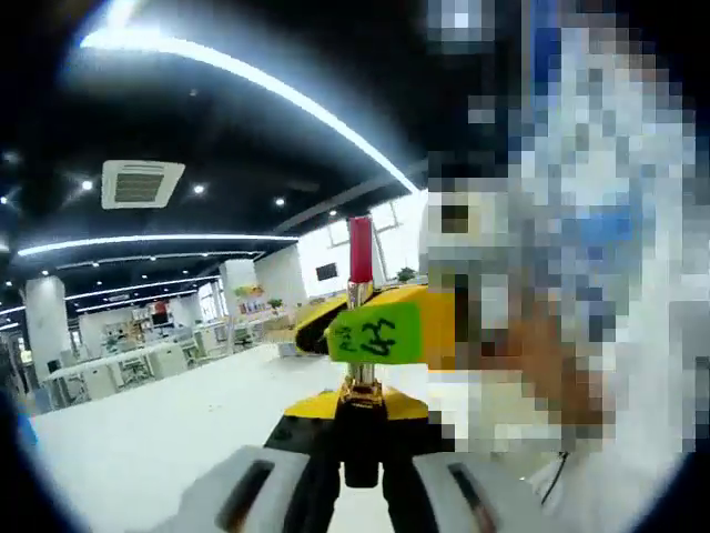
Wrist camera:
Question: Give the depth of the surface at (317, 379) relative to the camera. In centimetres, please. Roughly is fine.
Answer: about 62 centimetres

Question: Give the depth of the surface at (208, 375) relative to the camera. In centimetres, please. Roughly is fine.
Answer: about 78 centimetres

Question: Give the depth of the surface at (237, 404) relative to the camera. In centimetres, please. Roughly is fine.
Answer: about 49 centimetres

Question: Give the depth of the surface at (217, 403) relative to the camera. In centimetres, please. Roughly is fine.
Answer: about 50 centimetres

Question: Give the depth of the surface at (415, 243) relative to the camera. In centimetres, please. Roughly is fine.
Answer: about 521 centimetres

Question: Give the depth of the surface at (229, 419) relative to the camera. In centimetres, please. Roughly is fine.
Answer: about 41 centimetres

